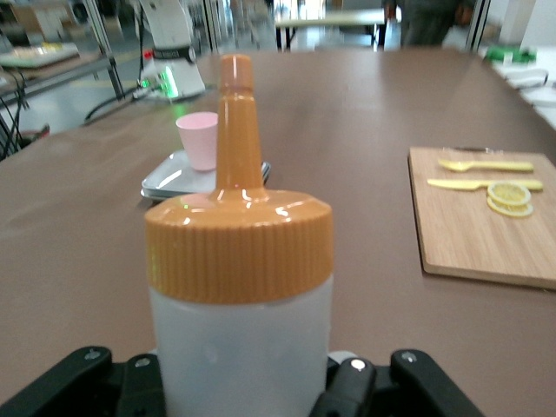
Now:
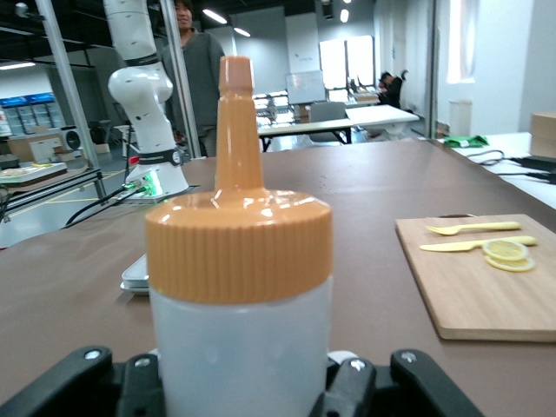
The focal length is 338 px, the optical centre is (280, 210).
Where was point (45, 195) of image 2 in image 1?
[60, 81]
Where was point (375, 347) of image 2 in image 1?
[365, 274]
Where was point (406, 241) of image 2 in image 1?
[414, 172]
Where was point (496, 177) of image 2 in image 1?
[529, 108]
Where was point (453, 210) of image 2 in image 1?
[472, 142]
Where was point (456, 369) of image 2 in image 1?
[430, 299]
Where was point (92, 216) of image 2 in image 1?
[110, 114]
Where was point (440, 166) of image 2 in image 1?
[473, 86]
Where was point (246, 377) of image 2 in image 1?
moved
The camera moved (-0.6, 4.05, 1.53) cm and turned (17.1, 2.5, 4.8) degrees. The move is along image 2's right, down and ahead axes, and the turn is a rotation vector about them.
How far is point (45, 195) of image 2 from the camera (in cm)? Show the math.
In image 1: (60, 81)
Lens distortion: small
Without the rotation = (60, 81) rotated by (-17.1, -2.5, -4.8) degrees = (46, 204)
Shift in y = 204 − 195 = 9 px, too small to triangulate
Estimated depth ≈ 157.8 cm
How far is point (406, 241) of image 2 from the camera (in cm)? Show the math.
In image 1: (414, 172)
Lens distortion: small
Without the rotation = (414, 172) rotated by (-17.1, -2.5, -4.8) degrees = (399, 263)
Shift in y = 263 − 241 = 22 px
Pixels from centre = 263 − 210 = 53 px
Depth = (focal length × move down − pixels from centre × move ahead) / shift = (338 × 4.05 − 53 × 1.53) / 22 = (1368.9 − 81.09) / 22 = 1287.81 / 22 = 58.5 cm
